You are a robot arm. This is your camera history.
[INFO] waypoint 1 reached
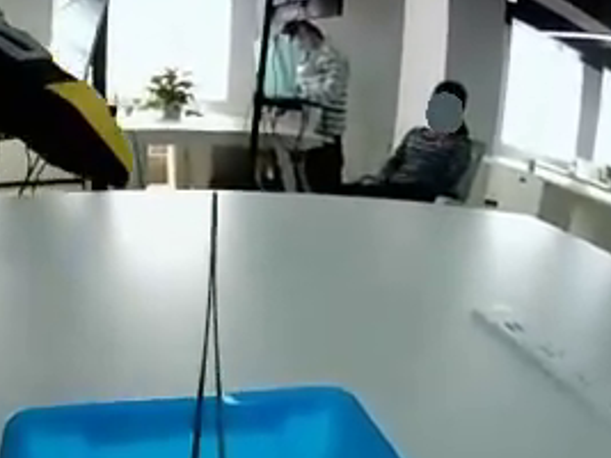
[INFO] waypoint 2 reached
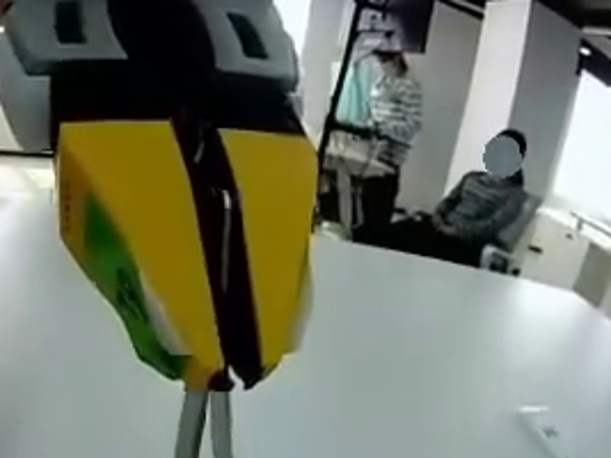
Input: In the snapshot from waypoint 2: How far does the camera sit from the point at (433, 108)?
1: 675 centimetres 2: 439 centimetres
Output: 2
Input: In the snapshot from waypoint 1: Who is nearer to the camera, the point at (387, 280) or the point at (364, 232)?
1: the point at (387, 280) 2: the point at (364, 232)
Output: 1
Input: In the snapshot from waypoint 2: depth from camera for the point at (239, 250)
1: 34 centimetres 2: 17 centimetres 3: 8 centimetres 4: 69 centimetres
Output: 3
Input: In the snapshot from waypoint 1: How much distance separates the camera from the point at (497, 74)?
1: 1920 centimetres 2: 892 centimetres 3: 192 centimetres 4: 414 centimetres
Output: 4
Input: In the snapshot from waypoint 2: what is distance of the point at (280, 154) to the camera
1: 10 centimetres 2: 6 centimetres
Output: 1
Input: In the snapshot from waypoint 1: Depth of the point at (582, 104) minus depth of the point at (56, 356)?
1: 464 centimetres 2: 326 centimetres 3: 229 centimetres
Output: 1
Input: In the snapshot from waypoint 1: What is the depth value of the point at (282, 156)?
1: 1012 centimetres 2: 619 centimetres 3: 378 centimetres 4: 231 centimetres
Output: 4
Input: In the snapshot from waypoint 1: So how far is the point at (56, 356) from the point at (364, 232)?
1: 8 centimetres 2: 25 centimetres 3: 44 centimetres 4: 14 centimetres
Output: 3
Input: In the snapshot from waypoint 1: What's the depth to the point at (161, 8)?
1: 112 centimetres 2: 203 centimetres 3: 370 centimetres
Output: 3
